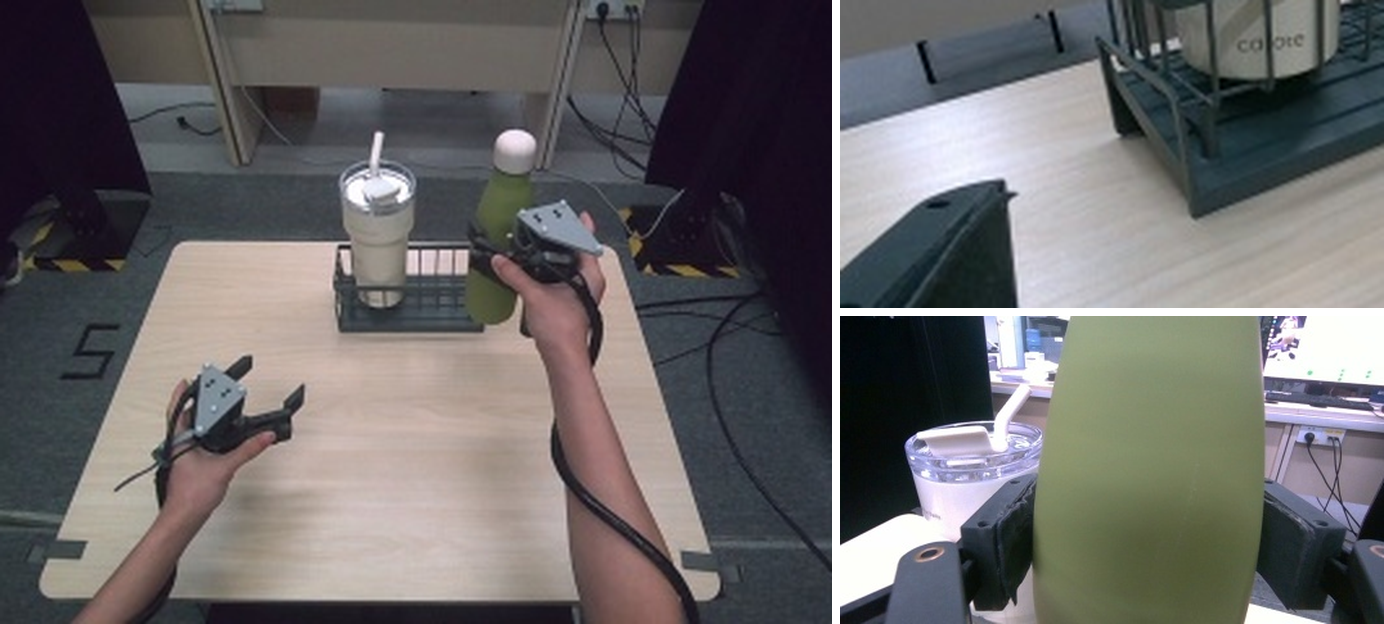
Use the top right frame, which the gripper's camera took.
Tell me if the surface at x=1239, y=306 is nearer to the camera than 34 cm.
Yes
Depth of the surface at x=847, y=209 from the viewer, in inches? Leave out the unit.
14.1
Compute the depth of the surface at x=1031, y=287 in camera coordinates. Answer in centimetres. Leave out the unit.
27.9
